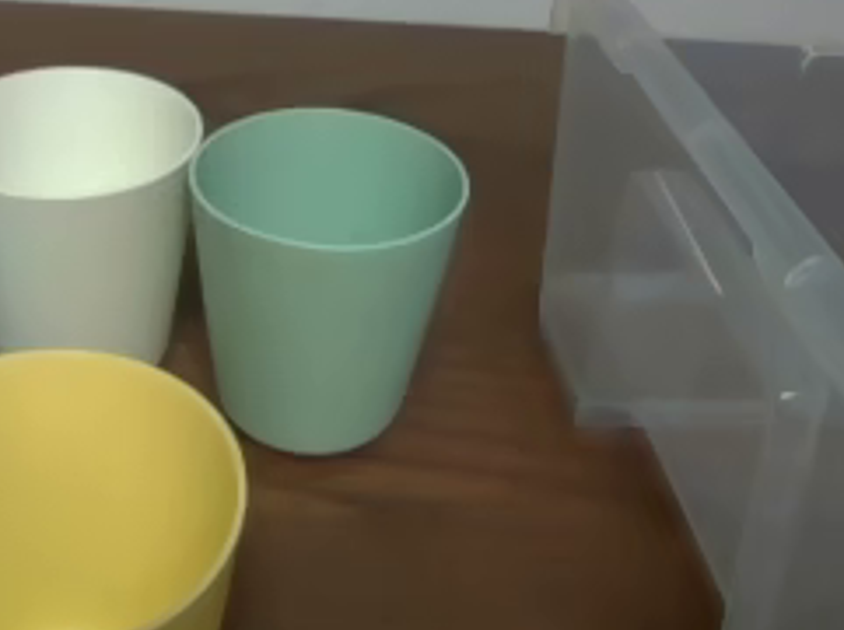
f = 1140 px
Query: Turn this picture upside down. Is the teal cup at (330, 187) then on the right or left of the yellow cup at (40, 512)?
Result: Left.
Query: Moving the yellow cup at (40, 512) which way, right or left, would make it more off-centre in the picture?
Result: Left.
